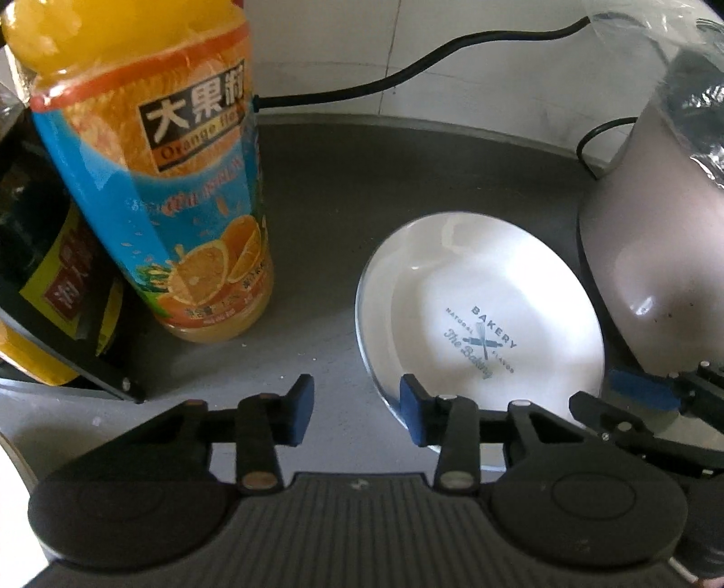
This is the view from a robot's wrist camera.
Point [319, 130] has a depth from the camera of 10.0 inches.
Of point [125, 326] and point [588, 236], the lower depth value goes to point [125, 326].
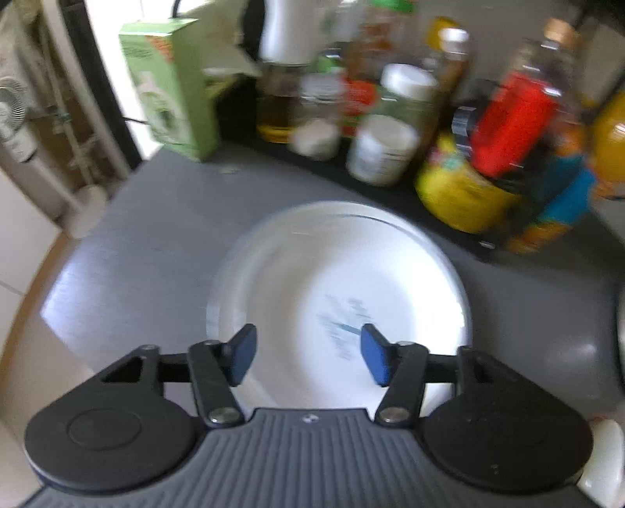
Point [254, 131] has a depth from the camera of 12.7 inches.
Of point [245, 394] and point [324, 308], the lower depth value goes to point [245, 394].
